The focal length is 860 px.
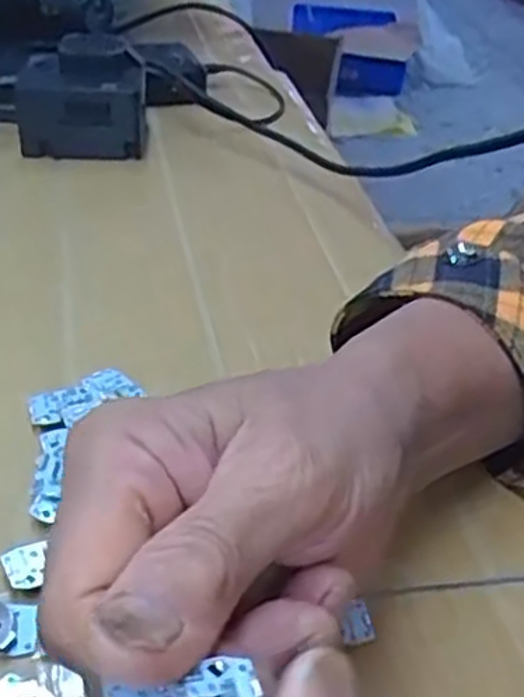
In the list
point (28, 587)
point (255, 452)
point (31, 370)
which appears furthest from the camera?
point (31, 370)

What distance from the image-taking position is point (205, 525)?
177 millimetres

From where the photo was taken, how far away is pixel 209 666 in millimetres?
166

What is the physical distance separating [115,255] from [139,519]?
291mm

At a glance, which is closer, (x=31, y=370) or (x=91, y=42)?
(x=31, y=370)

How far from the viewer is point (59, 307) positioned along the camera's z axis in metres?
0.420

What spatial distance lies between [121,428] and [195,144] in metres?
0.411

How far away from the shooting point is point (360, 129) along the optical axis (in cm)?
259.1

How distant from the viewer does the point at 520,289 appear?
0.321m

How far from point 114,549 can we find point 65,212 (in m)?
0.354

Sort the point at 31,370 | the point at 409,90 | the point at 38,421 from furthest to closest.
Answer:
1. the point at 409,90
2. the point at 31,370
3. the point at 38,421

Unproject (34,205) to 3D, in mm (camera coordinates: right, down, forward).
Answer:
(-134, -84, 506)

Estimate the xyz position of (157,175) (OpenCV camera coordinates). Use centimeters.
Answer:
(-6.5, -10.6, 53.8)

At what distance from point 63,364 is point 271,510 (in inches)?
8.82

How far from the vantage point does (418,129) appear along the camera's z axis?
2.711m

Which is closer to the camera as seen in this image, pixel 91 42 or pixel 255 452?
pixel 255 452

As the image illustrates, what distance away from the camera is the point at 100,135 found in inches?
21.22

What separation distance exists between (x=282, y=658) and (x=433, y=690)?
0.096 m

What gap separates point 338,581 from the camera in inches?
7.95

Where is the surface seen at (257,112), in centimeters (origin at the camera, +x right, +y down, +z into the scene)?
(-0.5, -18.6, 70.1)

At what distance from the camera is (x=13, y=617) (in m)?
0.256

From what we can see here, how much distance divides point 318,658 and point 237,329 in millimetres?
273

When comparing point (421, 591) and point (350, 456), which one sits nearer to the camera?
point (350, 456)
